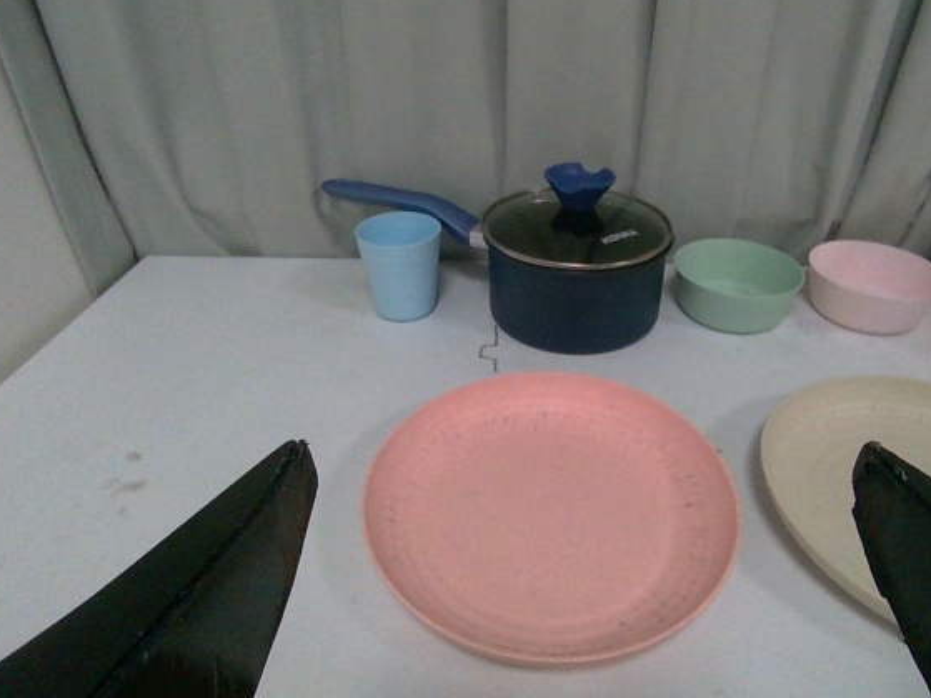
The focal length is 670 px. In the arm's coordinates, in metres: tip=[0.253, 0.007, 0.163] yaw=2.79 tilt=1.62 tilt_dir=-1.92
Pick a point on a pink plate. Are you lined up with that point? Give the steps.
Pink plate: pixel (552, 512)
Spot straight below the gripper: below the picture
Gap right in the picture ≈ 0.023 m
Gap up in the picture ≈ 0.242 m
Picture right, in the arm's axes = (cos(yaw), sin(yaw)) = (cos(2.79), sin(2.79)) = (-0.939, 0.344)
Picture up, in the arm's axes = (-sin(yaw), cos(yaw)) = (-0.344, -0.939)
Move = gap right · picture right + gap up · picture up = 0.023 · (-0.939, 0.344) + 0.242 · (-0.344, -0.939) = (-0.105, -0.219) m
New position = tip + move = (0.253, 0.007) + (-0.105, -0.219) = (0.148, -0.212) m
Distance to move = √((-0.105)² + (-0.219)²) = 0.243 m
Lined up (within 0.02 m)? 0.243 ≥ 0.02, so no
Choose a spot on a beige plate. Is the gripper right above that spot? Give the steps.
Beige plate: pixel (818, 457)
Spot straight below the gripper: below the picture
Gap right in the picture ≈ 0.208 m
Gap up in the picture ≈ 0.275 m
Picture right, in the arm's axes = (cos(yaw), sin(yaw)) = (cos(2.79), sin(2.79)) = (-0.939, 0.344)
Picture up, in the arm's axes = (-sin(yaw), cos(yaw)) = (-0.344, -0.939)
Move = gap right · picture right + gap up · picture up = 0.208 · (-0.939, 0.344) + 0.275 · (-0.344, -0.939) = (-0.290, -0.187) m
New position = tip + move = (0.253, 0.007) + (-0.290, -0.187) = (-0.037, -0.180) m
Distance to move = √((-0.290)² + (-0.187)²) = 0.345 m
Lined up (within 0.02 m)? 0.345 ≥ 0.02, so no
